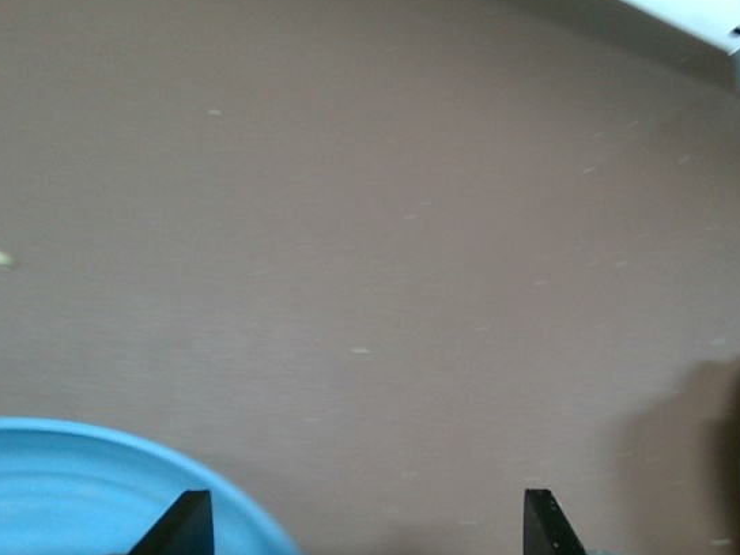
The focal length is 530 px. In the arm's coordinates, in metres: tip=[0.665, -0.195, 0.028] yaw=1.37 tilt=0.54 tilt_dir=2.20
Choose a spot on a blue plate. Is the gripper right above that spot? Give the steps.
Blue plate: at (61, 495)
Going straight down, the gripper lands at: (338, 494)
Offset right in the picture ≈ -0.087 m
Offset up in the picture ≈ 0.003 m
Picture right, in the arm's axes = (cos(yaw), sin(yaw)) = (cos(1.37), sin(1.37)) = (0.199, 0.980)
Picture up, in the arm's axes = (-sin(yaw), cos(yaw)) = (-0.980, 0.199)
Move = offset right × picture right + offset up × picture up = -0.087 × (0.199, 0.980) + 0.003 × (-0.980, 0.199) = (-0.020, -0.085) m
Goal = tip + move = (0.665, -0.195) + (-0.020, -0.085) = (0.645, -0.280) m
Distance to move = √((-0.020)² + (-0.085)²) = 0.087 m
Lined up (within 0.02 m)? 0.087 ≥ 0.02, so no
